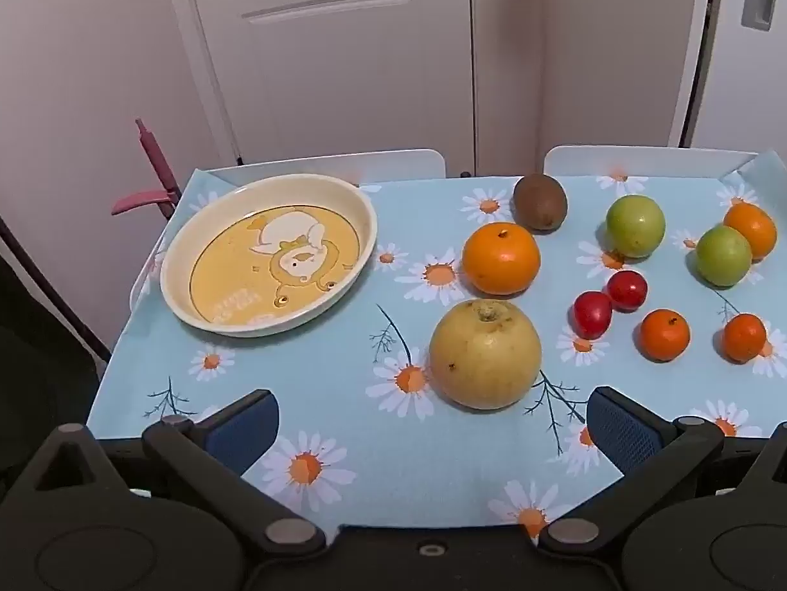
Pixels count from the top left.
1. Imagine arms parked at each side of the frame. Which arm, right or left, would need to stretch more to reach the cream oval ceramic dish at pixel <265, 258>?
right
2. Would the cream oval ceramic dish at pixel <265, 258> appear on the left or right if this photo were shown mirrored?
right
